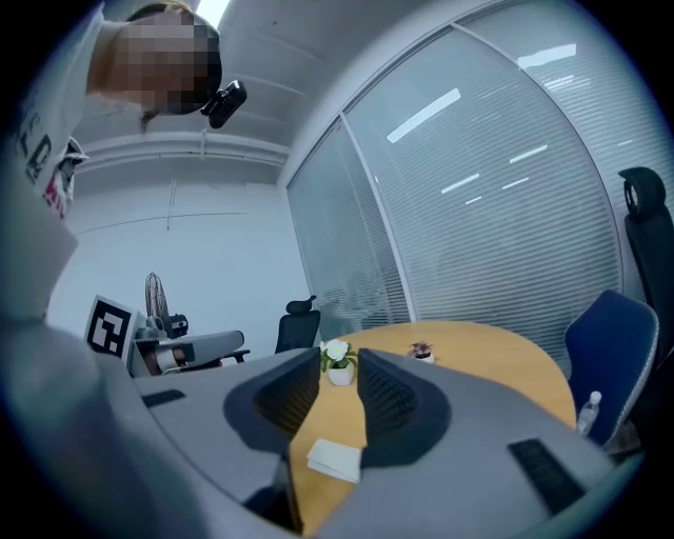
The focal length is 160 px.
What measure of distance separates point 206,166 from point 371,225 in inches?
86.93

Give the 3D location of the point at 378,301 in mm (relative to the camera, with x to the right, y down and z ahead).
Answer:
(268, 220, 1055)

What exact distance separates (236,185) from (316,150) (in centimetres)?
113.7

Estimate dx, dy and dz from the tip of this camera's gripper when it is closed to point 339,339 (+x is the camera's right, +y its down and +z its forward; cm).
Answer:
(0.8, 35.9, 77.9)

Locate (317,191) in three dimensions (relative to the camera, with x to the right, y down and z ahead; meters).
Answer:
(-0.203, -0.725, 1.366)

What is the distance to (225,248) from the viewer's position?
1435mm

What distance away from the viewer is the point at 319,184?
1.331 metres

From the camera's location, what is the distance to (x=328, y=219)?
4.322 ft

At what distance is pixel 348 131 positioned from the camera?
3.199 ft

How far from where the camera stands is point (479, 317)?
0.592 m

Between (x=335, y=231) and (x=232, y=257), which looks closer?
(x=335, y=231)

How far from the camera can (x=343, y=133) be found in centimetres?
103.0

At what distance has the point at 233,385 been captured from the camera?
5.1 cm

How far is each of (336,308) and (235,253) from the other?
46.84 inches

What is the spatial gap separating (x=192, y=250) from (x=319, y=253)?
51.32 inches

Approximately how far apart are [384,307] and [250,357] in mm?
1341

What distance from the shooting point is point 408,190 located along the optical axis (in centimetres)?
78.0

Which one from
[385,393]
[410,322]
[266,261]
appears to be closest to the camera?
[385,393]

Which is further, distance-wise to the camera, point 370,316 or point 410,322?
point 370,316

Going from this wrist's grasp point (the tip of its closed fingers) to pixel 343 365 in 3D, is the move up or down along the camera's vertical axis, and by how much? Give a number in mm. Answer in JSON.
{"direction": "down", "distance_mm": 234}

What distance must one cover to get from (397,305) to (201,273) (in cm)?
173.8

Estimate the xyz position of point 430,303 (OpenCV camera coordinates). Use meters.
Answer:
(0.493, 0.186, 0.783)

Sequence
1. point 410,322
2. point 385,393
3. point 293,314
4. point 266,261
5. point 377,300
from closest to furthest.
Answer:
1. point 385,393
2. point 410,322
3. point 377,300
4. point 293,314
5. point 266,261

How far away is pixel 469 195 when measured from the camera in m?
0.563

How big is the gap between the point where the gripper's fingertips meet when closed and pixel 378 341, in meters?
0.708

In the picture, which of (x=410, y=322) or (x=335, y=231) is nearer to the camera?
(x=410, y=322)

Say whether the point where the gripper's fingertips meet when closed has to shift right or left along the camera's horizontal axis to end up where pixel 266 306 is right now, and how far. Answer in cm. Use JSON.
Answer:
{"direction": "left", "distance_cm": 73.4}
